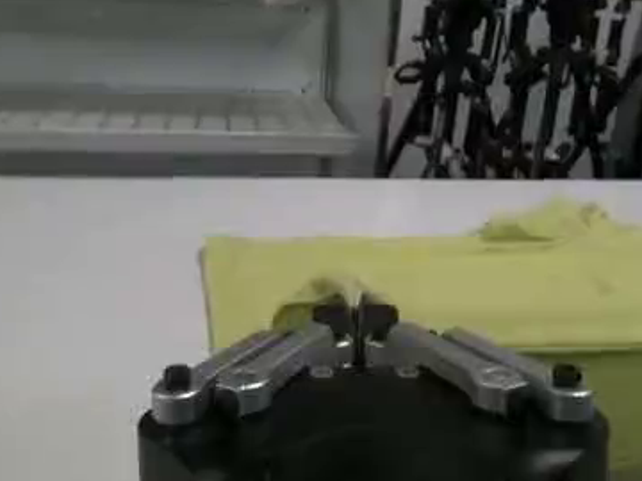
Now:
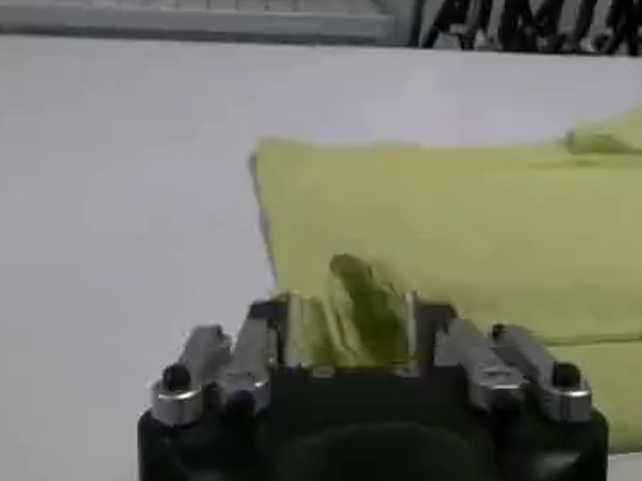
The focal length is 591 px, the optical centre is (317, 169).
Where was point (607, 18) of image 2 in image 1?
[567, 127]
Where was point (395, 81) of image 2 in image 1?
[361, 217]
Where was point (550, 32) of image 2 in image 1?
[513, 143]
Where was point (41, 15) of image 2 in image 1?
out of view
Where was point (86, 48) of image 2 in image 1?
[25, 187]
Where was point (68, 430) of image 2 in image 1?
out of view
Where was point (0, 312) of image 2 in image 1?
out of view
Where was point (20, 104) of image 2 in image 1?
out of view
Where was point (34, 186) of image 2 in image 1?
out of view
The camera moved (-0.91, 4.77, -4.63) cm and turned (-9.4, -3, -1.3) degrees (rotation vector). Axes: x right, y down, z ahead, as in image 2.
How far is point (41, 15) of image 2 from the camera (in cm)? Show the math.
Same point in image 1: out of view, so can't triangulate
Depth: about 106.5 cm
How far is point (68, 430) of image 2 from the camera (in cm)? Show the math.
Same point in image 1: out of view, so can't triangulate
Depth: about 22.5 cm
